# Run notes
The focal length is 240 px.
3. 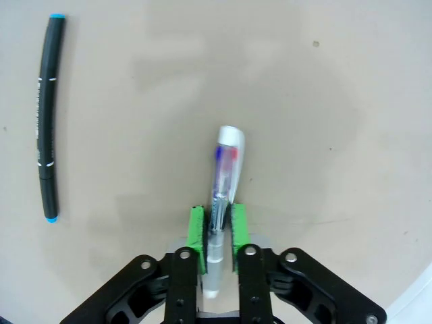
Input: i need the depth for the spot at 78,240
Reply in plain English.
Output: Looks like 15.8 cm.
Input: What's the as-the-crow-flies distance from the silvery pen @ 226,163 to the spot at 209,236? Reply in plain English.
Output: Somewhere around 5.2 cm.
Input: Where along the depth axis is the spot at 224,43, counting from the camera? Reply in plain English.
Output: Depth: 10.9 cm.
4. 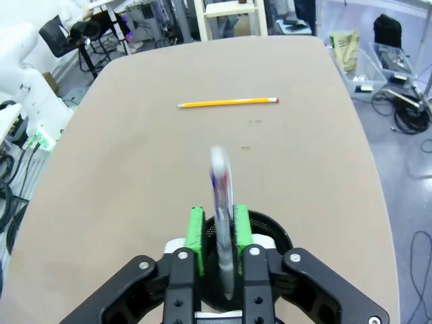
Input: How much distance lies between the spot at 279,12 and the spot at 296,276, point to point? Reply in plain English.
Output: About 331.7 cm apart.
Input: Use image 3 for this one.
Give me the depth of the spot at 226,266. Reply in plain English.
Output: I'd say 17.2 cm.
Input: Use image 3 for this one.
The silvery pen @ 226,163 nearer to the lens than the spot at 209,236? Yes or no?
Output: yes
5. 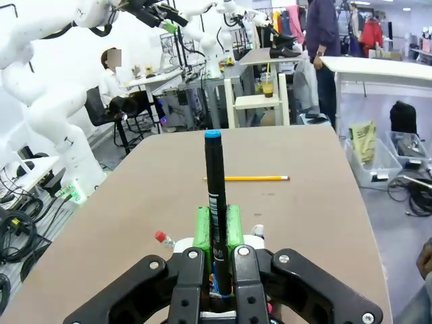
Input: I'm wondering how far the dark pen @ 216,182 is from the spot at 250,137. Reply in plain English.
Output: 56.2 cm
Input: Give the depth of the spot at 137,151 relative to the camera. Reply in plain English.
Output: 71.8 cm, roughly.
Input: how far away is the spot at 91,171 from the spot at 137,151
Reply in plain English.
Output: Roughly 19.5 cm in a straight line.
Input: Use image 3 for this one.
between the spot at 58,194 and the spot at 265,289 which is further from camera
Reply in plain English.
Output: The spot at 58,194 is farther.
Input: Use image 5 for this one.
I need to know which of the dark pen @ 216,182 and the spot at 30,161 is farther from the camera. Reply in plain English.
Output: The more distant is the spot at 30,161.
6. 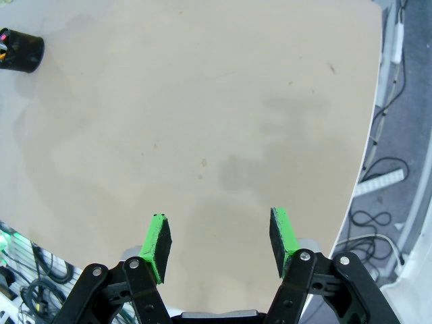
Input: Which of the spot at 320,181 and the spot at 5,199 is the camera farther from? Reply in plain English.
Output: the spot at 5,199
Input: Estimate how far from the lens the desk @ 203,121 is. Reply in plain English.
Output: About 33.9 cm.
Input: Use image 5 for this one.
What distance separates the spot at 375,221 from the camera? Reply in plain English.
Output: 136.0 cm from the camera.
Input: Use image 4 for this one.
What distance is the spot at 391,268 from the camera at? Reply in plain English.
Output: 21.7 cm from the camera.
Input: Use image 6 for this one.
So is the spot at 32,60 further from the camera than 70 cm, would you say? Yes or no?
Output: no
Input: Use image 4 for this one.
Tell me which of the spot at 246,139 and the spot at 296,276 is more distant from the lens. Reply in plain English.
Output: The spot at 246,139 is more distant.
